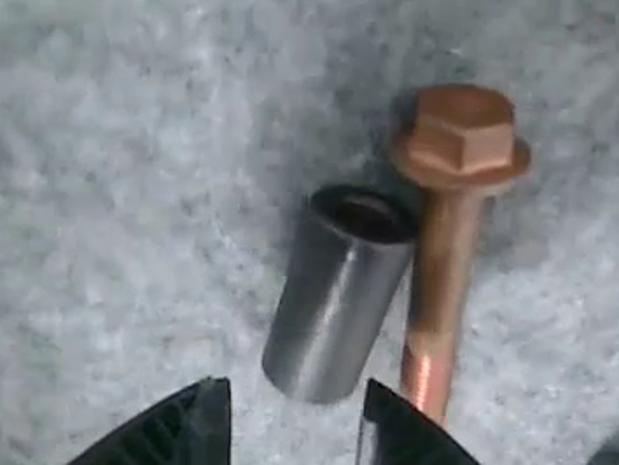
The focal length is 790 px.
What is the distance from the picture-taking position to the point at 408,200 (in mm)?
133

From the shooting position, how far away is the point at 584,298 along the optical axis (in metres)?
0.148

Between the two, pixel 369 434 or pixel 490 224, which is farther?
pixel 490 224

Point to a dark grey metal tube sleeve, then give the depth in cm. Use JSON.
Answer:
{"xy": [334, 296], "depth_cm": 12.5}

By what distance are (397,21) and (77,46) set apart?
4.7 cm

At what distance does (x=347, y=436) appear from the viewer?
16.3 centimetres

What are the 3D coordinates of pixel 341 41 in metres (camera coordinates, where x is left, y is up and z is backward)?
(-0.005, 0.028, -0.119)

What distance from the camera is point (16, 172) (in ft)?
0.414

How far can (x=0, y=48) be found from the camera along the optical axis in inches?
4.56

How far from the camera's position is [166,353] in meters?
0.148

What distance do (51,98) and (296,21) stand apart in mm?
39

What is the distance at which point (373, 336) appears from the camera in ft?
0.435

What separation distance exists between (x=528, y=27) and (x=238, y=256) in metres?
0.059

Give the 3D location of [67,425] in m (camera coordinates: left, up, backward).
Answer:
(0.049, -0.039, -0.156)

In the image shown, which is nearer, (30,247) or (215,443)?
(215,443)

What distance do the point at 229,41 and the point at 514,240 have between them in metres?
0.061

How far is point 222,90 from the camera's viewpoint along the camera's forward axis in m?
0.122
